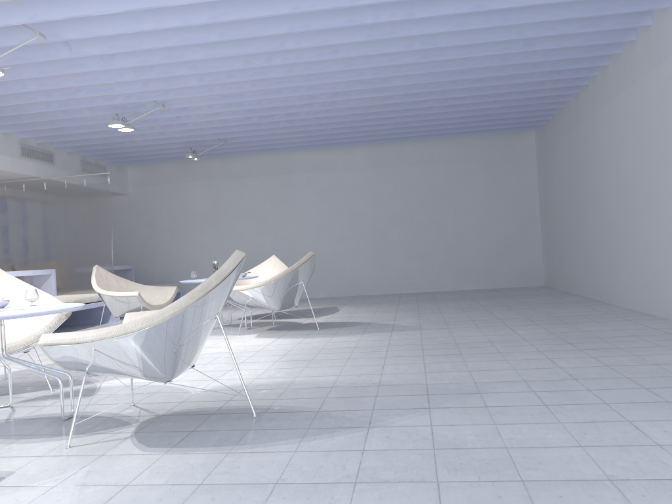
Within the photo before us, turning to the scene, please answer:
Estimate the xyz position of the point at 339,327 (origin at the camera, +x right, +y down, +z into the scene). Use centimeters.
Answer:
(4, 73, 569)

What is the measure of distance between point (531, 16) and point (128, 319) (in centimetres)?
379

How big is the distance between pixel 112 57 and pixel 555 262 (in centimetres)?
654

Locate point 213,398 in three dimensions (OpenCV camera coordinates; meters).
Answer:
(-0.64, 0.76, 3.04)

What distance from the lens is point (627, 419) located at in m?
2.26

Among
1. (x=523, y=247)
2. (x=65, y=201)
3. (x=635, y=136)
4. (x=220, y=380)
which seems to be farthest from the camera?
(x=523, y=247)

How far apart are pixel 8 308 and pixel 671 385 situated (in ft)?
10.9

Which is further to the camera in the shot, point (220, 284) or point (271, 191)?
point (271, 191)

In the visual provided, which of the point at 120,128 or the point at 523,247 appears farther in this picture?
the point at 523,247

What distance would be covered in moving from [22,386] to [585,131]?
6.24 meters

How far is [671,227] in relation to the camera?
471 centimetres

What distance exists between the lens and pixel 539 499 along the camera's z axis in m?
1.61

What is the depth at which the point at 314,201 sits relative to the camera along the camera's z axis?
991 centimetres

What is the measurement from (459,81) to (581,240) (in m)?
2.57

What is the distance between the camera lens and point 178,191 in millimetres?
10221

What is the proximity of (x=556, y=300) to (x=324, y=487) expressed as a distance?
228 inches

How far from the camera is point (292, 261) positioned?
9963mm

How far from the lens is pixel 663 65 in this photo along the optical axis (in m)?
4.68

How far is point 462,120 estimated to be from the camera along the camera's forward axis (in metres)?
8.12

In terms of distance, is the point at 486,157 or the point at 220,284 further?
the point at 486,157

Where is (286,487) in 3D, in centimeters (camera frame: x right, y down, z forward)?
(-15, 73, 179)

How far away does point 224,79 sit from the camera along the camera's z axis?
566 centimetres

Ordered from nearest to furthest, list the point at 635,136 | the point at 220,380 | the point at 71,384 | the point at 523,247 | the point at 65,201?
1. the point at 71,384
2. the point at 220,380
3. the point at 635,136
4. the point at 65,201
5. the point at 523,247
